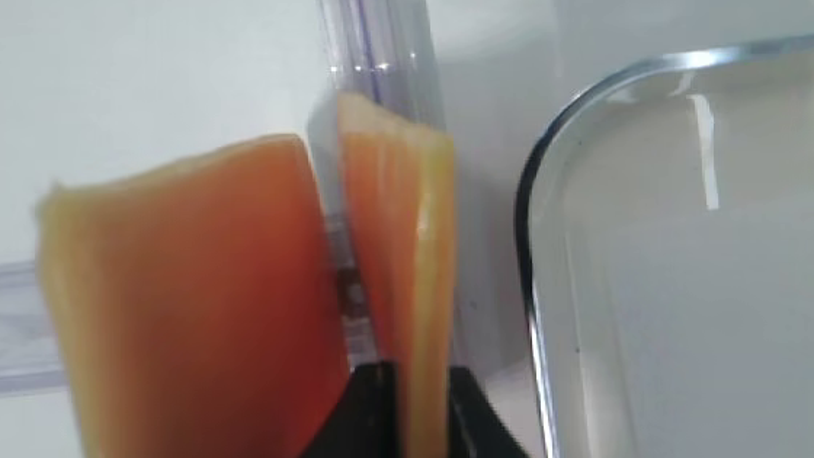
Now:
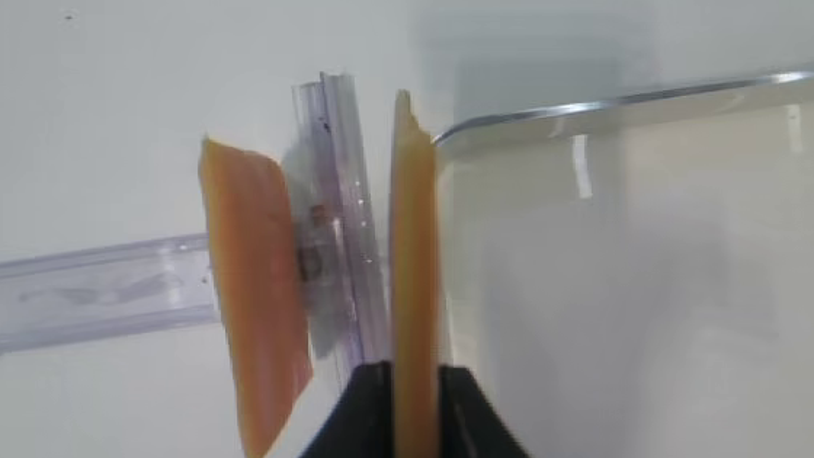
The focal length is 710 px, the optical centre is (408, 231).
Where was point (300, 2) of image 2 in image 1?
out of view
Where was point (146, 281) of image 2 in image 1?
hidden
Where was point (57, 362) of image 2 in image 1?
[15, 413]
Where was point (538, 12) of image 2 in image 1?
out of view
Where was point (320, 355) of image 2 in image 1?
hidden
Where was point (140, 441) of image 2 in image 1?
out of view
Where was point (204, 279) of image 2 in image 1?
hidden
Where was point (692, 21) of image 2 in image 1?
out of view
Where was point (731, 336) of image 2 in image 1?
out of view
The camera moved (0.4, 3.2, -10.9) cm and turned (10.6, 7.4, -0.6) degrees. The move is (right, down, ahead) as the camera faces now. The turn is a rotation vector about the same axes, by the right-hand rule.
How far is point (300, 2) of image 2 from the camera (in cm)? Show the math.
In image 1: out of view, so can't triangulate
Depth by eye ≈ 26.4 cm
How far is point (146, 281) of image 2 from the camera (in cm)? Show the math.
In image 1: hidden, so can't triangulate
Depth by eye ≈ 27.6 cm
